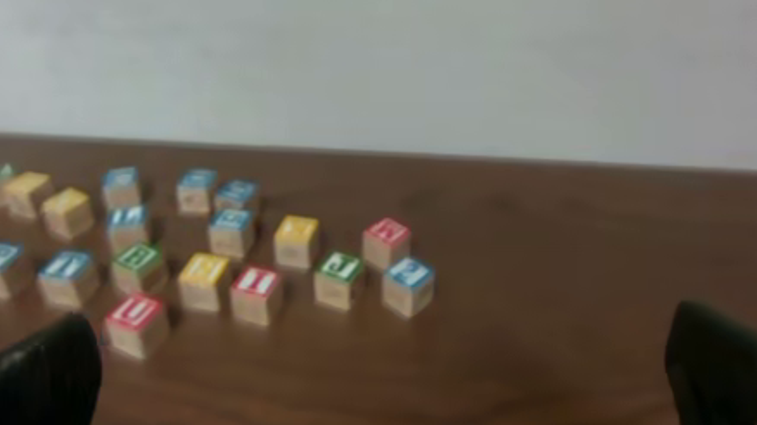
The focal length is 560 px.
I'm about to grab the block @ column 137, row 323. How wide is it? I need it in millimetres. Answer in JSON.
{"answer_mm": 47}
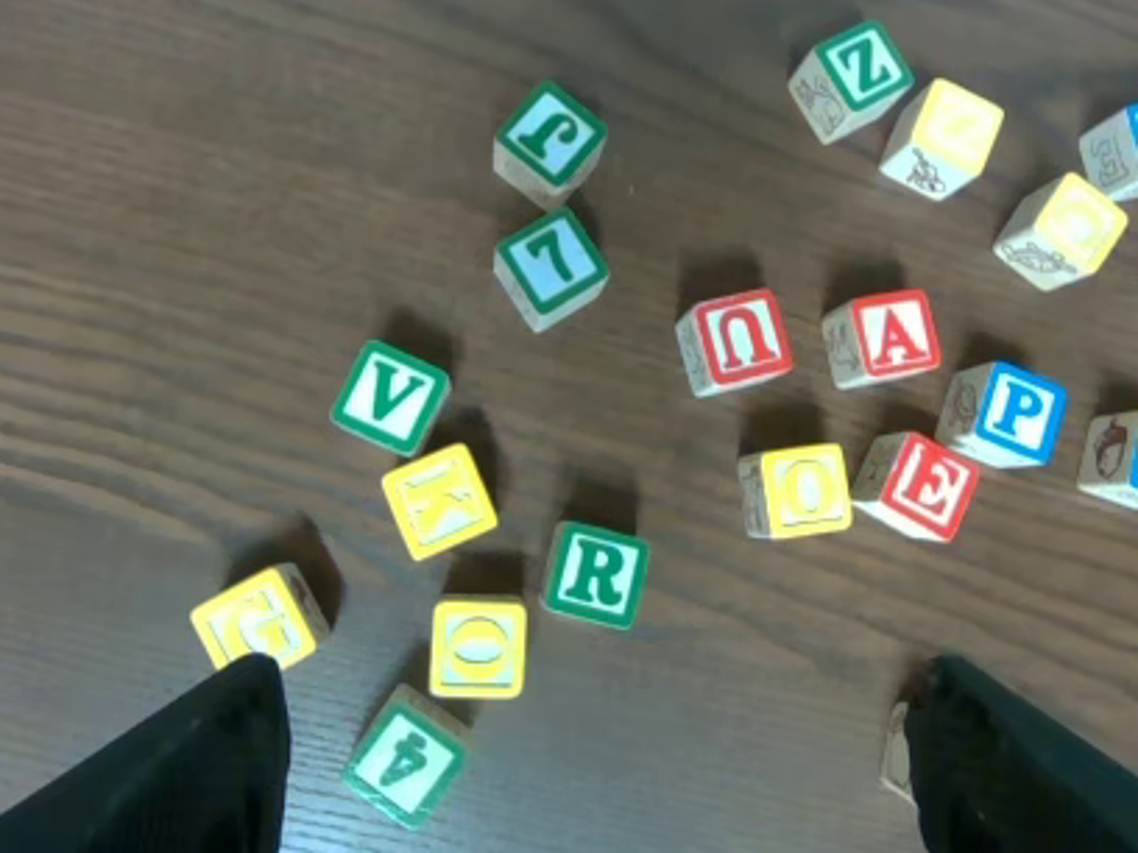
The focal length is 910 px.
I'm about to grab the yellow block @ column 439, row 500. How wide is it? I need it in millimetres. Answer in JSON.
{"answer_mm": 32}
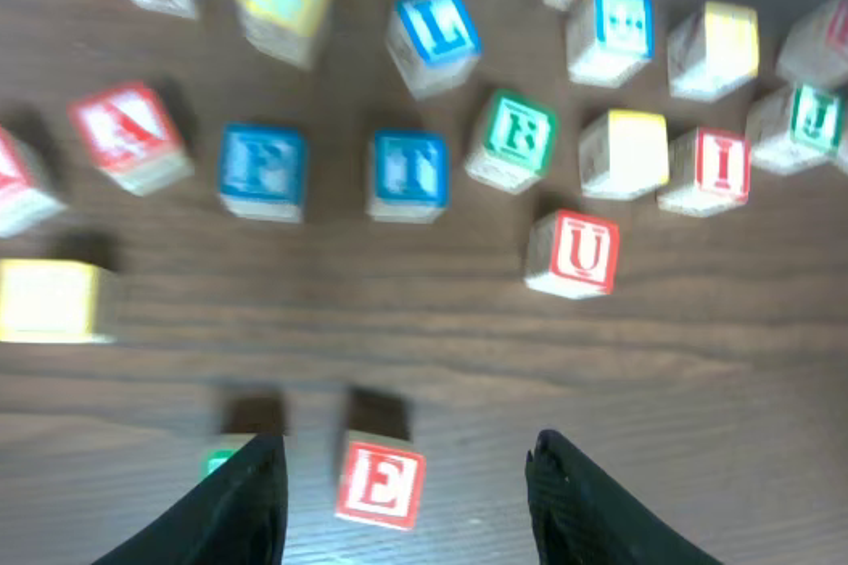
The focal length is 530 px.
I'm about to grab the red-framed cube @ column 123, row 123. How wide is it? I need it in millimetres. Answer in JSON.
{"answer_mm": 33}
